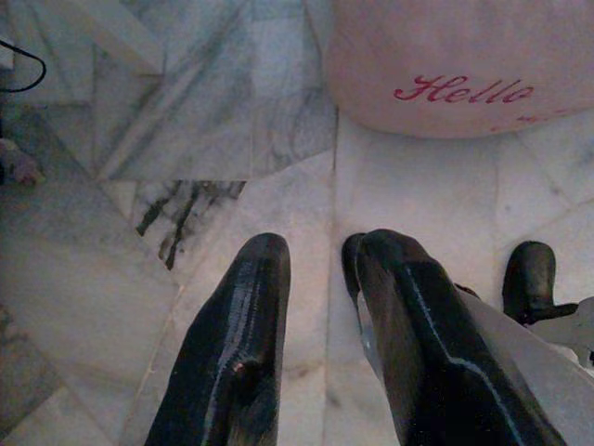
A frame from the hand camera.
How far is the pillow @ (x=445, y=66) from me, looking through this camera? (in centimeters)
38.8
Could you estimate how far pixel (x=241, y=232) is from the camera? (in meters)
0.653
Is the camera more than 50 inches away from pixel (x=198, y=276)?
no
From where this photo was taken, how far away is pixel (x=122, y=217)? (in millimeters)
678
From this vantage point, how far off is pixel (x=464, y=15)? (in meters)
0.340
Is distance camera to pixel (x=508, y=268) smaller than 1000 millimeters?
yes
